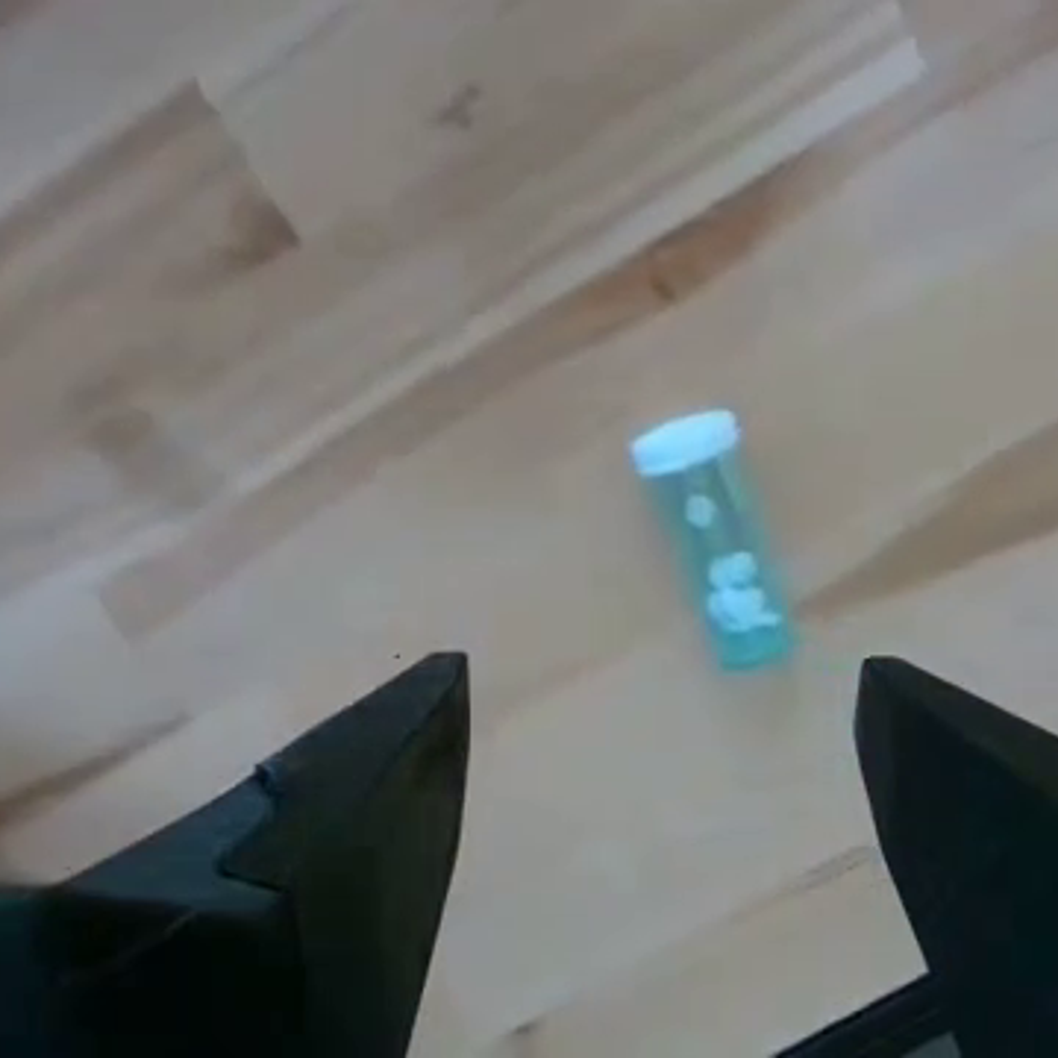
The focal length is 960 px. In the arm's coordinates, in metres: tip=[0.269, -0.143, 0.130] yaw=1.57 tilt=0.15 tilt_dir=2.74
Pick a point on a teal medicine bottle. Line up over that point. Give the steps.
Teal medicine bottle: pixel (689, 456)
Where the gripper would land: (602, 492)
Offset right in the picture ≈ 0.021 m
Offset up in the picture ≈ 0.011 m
Picture right, in the arm's axes = (cos(yaw), sin(yaw)) = (cos(1.57), sin(1.57)) = (0.001, 1.000)
Picture up, in the arm's axes = (-sin(yaw), cos(yaw)) = (-1.000, 0.001)
Move = offset right · picture right + offset up · picture up = 0.021 · (0.001, 1.000) + 0.011 · (-1.000, 0.001) = (-0.011, 0.021) m
New position = tip + move = (0.269, -0.143) + (-0.011, 0.021) = (0.258, -0.122) m
Length of the move = √((-0.011)² + 0.021²) = 0.024 m
Lined up already (within 0.02 m)? 0.024 ≥ 0.02, so no
